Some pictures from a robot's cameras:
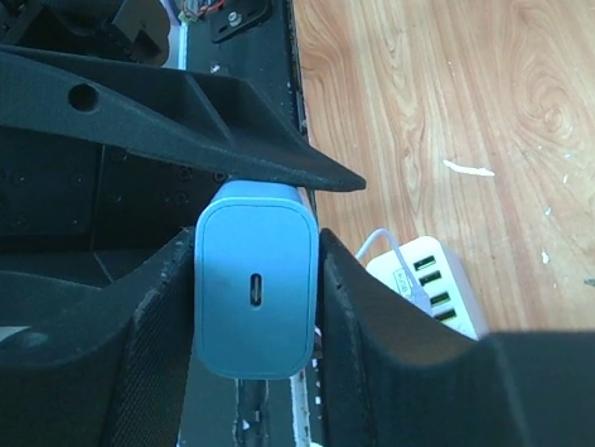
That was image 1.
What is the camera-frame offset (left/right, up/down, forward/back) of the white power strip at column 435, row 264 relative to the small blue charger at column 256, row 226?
9.0cm right; 3.9cm down; 17.9cm forward
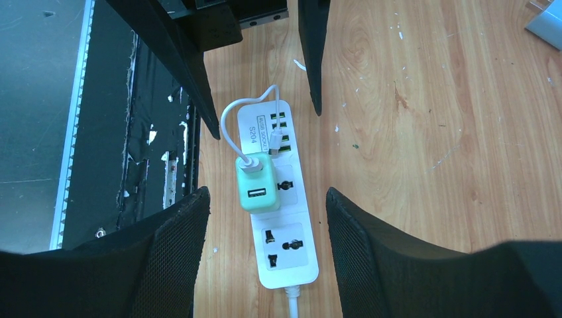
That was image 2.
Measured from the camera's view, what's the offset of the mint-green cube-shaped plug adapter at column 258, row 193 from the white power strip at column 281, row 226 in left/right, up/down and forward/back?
1.6cm left; 3.2cm up; 4.0cm back
